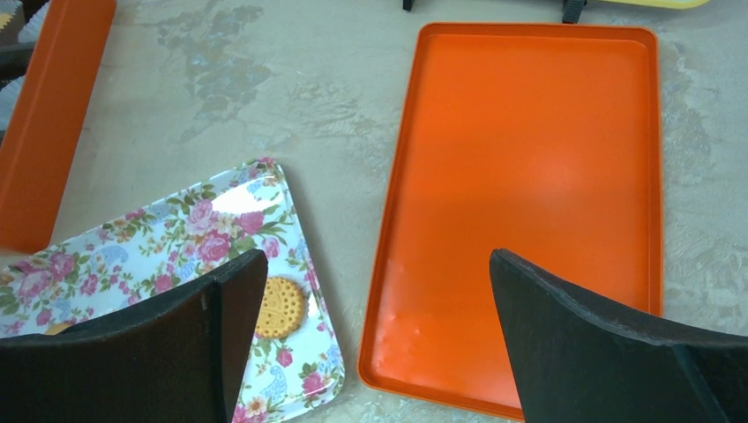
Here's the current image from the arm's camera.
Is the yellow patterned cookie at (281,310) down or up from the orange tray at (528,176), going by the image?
down
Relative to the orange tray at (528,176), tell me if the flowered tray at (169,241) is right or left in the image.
left
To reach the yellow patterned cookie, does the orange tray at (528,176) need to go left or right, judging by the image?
left
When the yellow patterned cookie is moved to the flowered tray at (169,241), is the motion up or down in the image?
up
